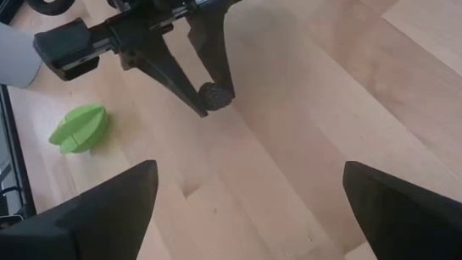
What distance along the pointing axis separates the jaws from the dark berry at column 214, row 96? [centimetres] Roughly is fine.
12 cm
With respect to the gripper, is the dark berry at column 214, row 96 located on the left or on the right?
Left
